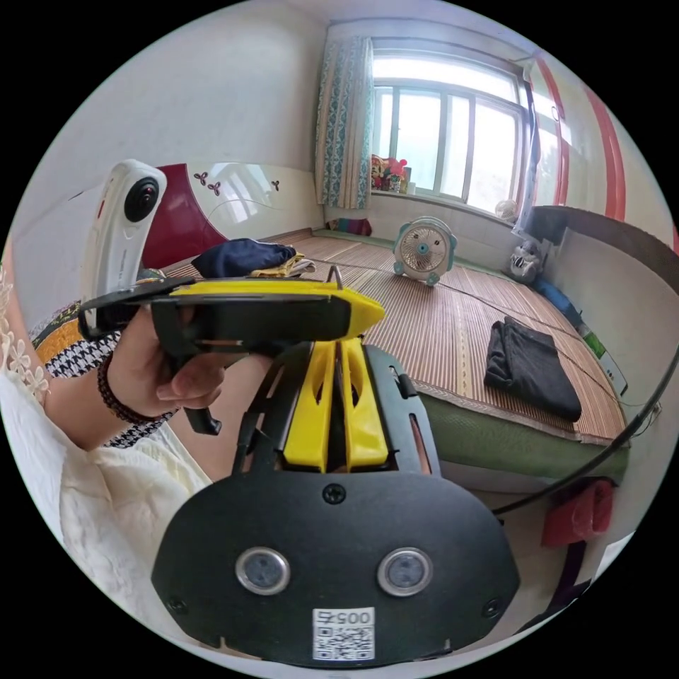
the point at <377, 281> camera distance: 43.0 inches
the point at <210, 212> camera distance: 40.8 inches
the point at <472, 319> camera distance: 32.8 inches
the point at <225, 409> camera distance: 14.1 inches
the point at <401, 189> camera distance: 79.3 inches
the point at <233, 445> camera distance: 13.0 inches
